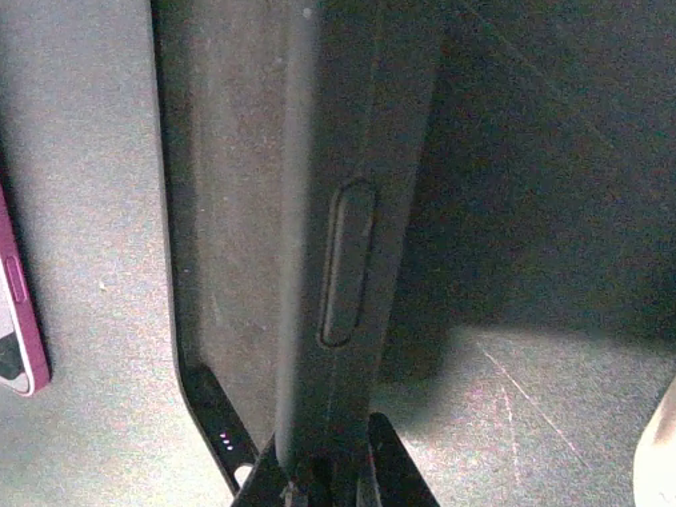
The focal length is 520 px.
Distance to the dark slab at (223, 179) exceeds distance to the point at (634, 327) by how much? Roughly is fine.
3 centimeters
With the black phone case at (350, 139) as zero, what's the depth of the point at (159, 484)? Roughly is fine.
14 centimeters
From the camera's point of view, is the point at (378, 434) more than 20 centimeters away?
No
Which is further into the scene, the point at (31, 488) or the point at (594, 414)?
The point at (31, 488)
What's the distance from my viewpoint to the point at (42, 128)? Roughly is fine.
15 centimeters
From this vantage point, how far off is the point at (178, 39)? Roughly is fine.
12 centimeters
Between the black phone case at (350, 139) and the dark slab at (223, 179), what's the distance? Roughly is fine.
8 centimeters
